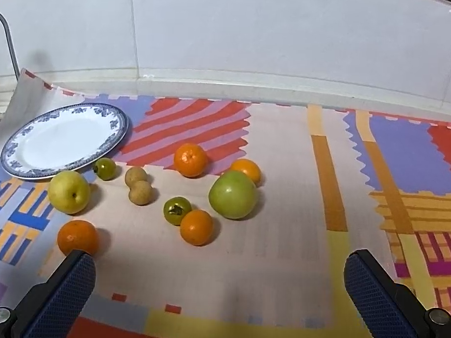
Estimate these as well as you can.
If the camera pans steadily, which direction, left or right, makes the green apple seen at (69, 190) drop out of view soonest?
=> Right
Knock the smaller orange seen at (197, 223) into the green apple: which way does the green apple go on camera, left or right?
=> Left
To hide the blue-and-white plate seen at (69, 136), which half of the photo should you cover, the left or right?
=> Left
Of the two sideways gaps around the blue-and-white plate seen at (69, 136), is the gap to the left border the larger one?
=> No
